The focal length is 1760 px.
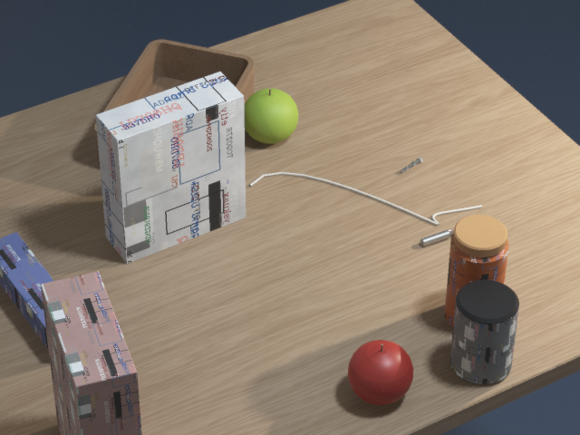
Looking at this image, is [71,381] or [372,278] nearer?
[71,381]

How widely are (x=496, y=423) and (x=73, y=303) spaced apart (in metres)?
1.459

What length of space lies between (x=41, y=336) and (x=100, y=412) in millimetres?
348

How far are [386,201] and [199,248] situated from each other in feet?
0.860

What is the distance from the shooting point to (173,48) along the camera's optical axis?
2.519 metres

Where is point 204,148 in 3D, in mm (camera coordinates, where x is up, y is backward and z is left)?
(87, -2212, 108)

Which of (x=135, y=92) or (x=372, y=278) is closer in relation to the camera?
(x=372, y=278)

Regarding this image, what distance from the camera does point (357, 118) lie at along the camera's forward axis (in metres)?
2.492

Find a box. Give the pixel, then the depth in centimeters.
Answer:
(89,360), 181.6 centimeters

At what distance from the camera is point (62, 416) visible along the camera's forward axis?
1.972 meters

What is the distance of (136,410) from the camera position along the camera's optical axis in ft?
6.034

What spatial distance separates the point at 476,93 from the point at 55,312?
0.888m

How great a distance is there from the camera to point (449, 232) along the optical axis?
7.523ft

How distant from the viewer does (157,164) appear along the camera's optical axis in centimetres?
218.5

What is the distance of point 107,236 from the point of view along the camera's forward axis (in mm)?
2292

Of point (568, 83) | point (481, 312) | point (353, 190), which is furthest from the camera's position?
point (568, 83)

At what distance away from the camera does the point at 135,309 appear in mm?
2197

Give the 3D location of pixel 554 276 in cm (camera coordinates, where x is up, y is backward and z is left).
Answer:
(-7.6, -224.5, -33.7)
